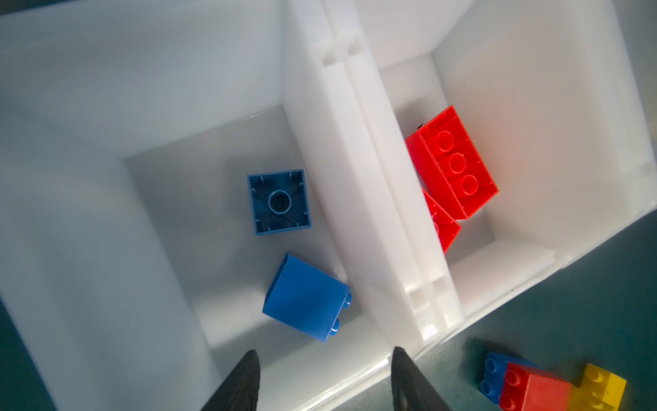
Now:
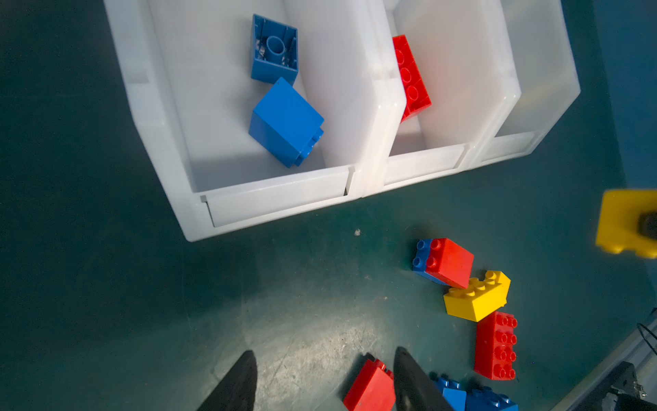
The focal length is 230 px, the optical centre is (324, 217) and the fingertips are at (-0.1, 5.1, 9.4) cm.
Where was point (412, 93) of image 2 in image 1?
[469, 184]
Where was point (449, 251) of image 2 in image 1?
[534, 390]
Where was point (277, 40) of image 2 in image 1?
[280, 193]
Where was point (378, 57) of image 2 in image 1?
[416, 270]
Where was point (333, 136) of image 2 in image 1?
[366, 294]
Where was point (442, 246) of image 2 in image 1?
[523, 382]
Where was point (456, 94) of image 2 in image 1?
[540, 183]
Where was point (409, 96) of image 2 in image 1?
[463, 190]
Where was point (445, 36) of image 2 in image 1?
[518, 105]
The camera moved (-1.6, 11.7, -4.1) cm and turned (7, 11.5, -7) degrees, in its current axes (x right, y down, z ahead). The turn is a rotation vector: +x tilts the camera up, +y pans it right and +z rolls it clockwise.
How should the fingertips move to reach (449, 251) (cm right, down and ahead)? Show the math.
Match in image 1: (534, 390)
Lens distortion: small
Without the rotation = (534, 390) rotated by (-7, -11.5, 7) degrees = (456, 430)
Disparity in y = 430 - 251 = 179 px
Pixels from centre = 430 - 217 = 213 px
Depth = (focal length · move down - pixels from centre · move ahead) / disparity = (230 · 11.7 - 213 · (-4.1)) / 179 = (2691 - (-873.3)) / 179 = 3564.3 / 179 = 19.9 cm
Right of the camera = (x - centre x) · depth / focal length = (449 - 324) · 19.9 / 230 = 10.8 cm
Down from the camera = (y - centre y) · depth / focal length = (251 - 217) · 19.9 / 230 = 2.9 cm
Offset = (right, down, depth) - fingertips = (10.8, 2.9, 19.9) - (-0.1, 5.1, 9.4) = (10.9, -2.2, 10.5) cm
Would the fingertips close on that exact spot? no
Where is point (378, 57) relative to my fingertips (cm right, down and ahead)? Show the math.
Match in image 1: (416, 270)
Lens distortion: small
Without the rotation = (416, 270) rotated by (-7, -11.5, 7) degrees = (360, 305)
Disparity in y = 305 - 57 = 248 px
Pixels from centre = 305 - 217 = 88 px
Depth = (focal length · move down - pixels from centre · move ahead) / disparity = (230 · 11.7 - 88 · (-4.1)) / 248 = (2691 - (-360.8)) / 248 = 3051.8 / 248 = 12.3 cm
Right of the camera ≈ 2.9 cm
Down from the camera ≈ -8.0 cm
Offset = (right, down, depth) - fingertips = (2.9, -8.0, 12.3) - (-0.1, 5.1, 9.4) = (3.0, -13.1, 2.9) cm
Would the fingertips close on that exact spot? no
